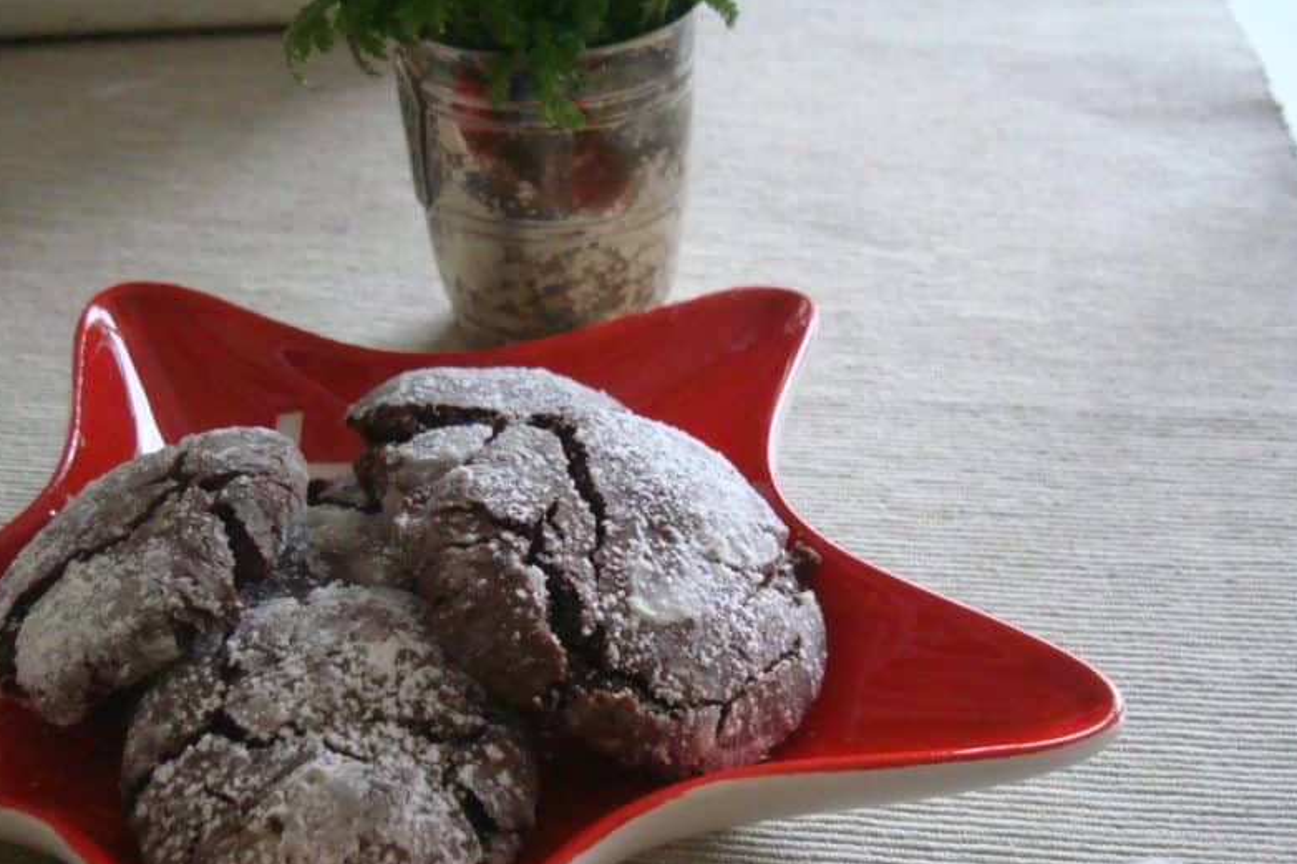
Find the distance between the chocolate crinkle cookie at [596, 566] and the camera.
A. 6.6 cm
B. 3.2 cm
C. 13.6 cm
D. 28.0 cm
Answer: D
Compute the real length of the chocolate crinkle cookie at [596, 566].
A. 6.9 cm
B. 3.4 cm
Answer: A
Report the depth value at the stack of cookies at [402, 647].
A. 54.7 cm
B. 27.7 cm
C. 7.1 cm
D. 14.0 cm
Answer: B
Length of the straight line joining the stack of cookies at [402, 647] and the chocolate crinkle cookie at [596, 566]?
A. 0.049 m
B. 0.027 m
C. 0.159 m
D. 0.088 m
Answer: B
